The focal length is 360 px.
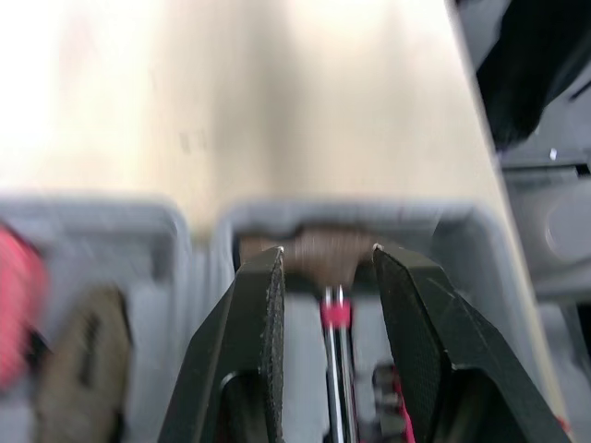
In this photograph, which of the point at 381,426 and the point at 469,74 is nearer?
the point at 381,426

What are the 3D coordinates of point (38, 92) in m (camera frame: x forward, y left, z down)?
(0.163, 0.119, -0.060)

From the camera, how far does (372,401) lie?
0.423 ft

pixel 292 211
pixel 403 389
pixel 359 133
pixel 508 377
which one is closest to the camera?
pixel 508 377

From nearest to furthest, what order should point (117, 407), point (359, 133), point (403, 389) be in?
point (403, 389)
point (117, 407)
point (359, 133)

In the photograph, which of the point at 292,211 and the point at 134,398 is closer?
the point at 134,398

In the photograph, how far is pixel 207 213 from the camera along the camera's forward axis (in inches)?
6.07

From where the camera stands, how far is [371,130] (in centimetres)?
18.3

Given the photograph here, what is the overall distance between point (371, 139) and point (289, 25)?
0.265 feet

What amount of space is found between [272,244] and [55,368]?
0.268ft

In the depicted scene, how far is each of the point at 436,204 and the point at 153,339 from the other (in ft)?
0.392

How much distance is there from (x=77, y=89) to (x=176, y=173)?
6.5cm

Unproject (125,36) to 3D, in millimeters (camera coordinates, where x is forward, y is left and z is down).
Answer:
(181, 88, -94)

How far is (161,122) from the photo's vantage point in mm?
168

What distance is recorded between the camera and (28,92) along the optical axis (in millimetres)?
163

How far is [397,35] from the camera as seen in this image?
0.207 meters

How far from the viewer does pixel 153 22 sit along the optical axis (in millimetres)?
186

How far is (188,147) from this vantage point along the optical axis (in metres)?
0.165

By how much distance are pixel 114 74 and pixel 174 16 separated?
0.154ft

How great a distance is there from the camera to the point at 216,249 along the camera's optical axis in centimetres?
13.5

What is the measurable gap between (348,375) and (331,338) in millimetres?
14

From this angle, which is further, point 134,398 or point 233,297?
point 134,398

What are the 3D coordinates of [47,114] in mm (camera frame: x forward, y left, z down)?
(160, 113, -49)
